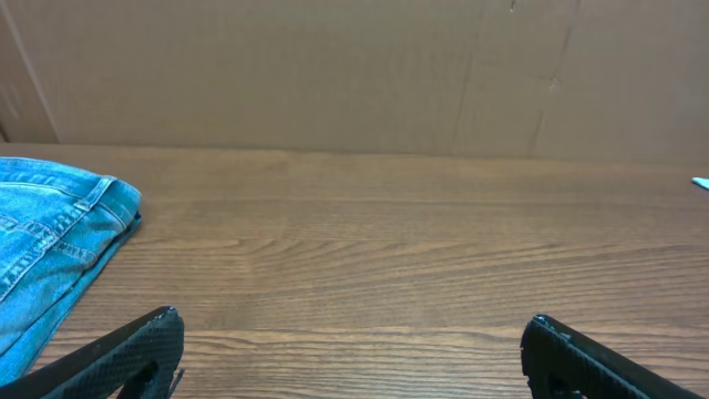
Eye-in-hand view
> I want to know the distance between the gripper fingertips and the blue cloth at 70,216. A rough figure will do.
34 centimetres
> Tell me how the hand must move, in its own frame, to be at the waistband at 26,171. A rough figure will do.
32 centimetres left, 6 centimetres down, 25 centimetres forward
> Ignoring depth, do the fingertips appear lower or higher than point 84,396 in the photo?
Higher
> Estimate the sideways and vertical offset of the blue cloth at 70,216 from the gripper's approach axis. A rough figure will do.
25 centimetres left, 8 centimetres down
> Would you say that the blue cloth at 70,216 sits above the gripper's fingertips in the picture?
Yes
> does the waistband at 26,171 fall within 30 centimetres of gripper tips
No
